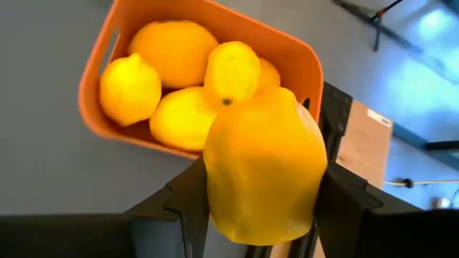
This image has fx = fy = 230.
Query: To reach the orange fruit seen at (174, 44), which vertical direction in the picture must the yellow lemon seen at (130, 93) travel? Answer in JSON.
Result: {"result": "up"}
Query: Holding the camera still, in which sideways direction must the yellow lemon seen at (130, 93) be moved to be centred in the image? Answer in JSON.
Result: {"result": "right"}
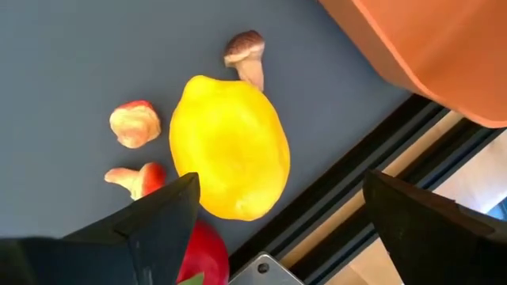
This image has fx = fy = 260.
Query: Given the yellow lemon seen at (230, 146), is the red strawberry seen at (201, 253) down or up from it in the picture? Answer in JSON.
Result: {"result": "down"}
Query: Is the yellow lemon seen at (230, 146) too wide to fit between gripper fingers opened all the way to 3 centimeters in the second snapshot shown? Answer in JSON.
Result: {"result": true}
